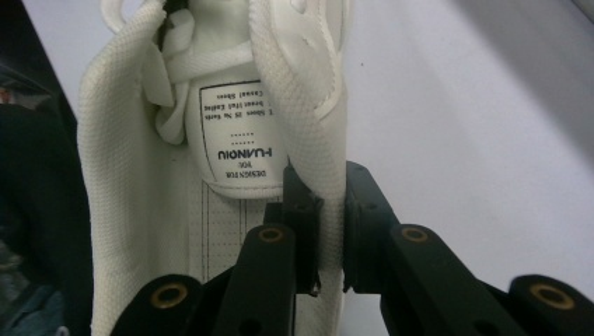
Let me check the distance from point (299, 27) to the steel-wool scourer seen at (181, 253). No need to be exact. Steel-wool scourer not found
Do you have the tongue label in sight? Yes
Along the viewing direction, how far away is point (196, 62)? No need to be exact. 12 cm
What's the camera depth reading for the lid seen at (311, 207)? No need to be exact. Not in frame
